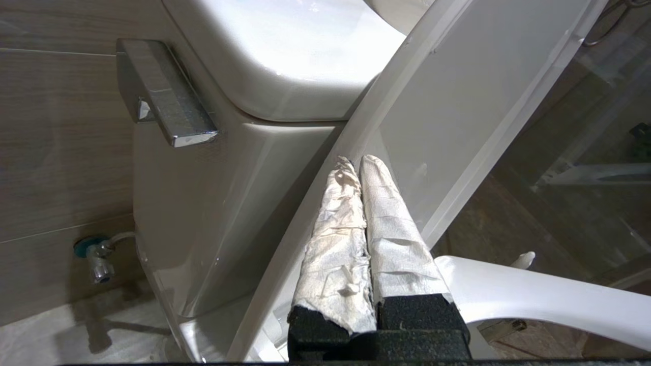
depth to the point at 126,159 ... 52.5 cm
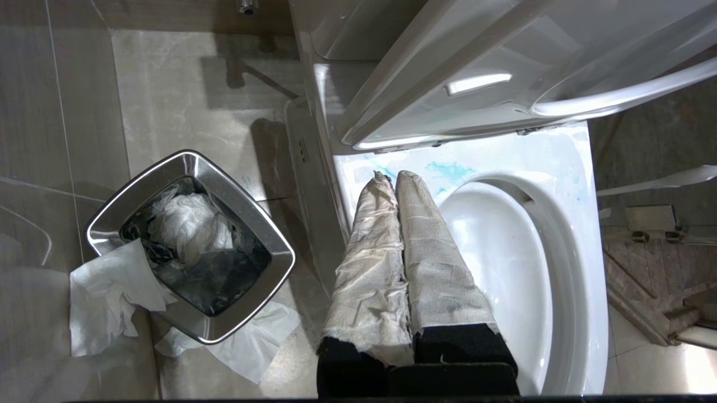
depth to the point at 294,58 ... 99.8 cm
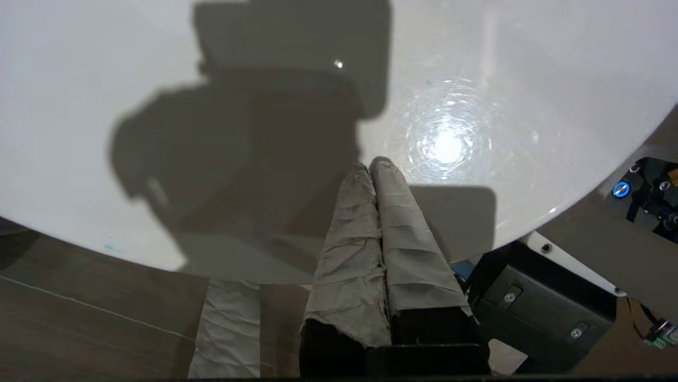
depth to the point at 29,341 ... 43.9 cm
